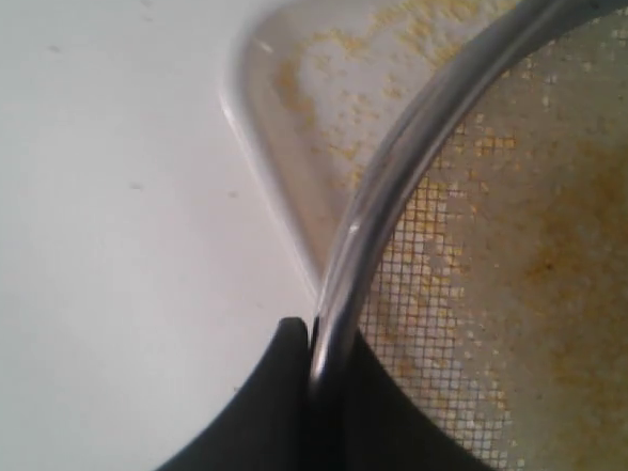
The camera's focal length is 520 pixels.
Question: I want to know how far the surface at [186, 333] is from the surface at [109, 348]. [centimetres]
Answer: 2.8 cm

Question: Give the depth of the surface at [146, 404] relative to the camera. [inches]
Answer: 8.0 in

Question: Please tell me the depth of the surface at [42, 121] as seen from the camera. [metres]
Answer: 0.179 m

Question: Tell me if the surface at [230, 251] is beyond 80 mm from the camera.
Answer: Yes

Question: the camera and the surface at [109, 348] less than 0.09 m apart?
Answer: No

